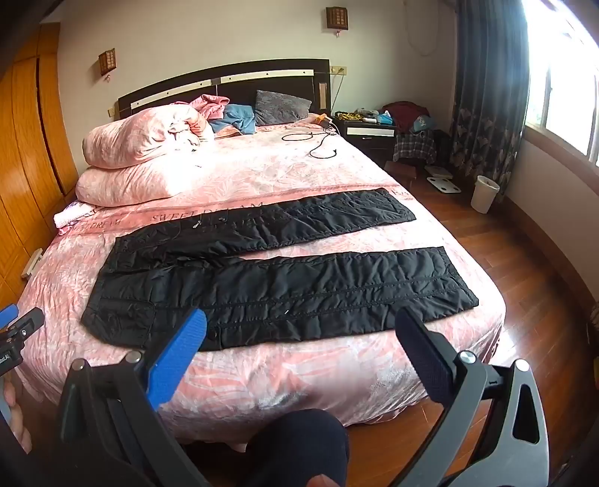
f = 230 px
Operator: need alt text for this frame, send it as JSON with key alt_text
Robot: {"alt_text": "Black padded pants laid flat on a bed with pink bedding, seen from between two gripper arms in a bedroom"}
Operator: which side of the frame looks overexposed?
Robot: The right side, at the window
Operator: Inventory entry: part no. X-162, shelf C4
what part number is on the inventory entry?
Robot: X-162
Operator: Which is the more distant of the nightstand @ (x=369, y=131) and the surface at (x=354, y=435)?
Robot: nightstand @ (x=369, y=131)
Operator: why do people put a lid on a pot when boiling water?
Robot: The lid traps heat and steam, so the water boils faster and uses less energy.
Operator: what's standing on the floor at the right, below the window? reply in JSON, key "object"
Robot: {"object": "white wastebasket"}
